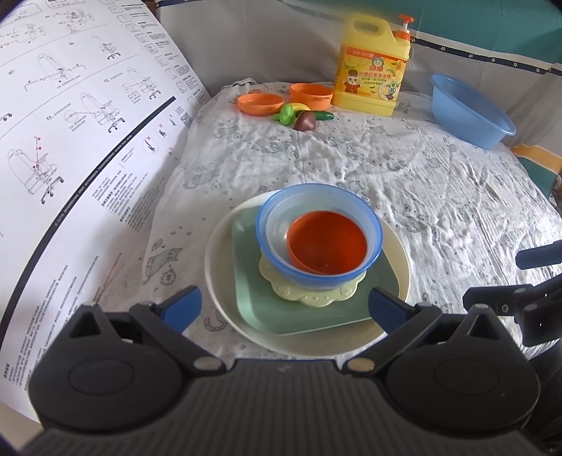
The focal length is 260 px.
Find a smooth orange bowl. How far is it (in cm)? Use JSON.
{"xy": [326, 242], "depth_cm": 21.6}
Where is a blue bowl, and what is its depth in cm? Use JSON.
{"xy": [461, 109], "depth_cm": 44.4}
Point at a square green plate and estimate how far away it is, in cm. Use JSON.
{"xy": [264, 310], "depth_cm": 20.3}
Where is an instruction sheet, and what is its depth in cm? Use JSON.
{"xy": [100, 97], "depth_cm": 29.2}
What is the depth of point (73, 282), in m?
0.208
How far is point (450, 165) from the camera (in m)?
0.420
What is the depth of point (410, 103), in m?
0.577
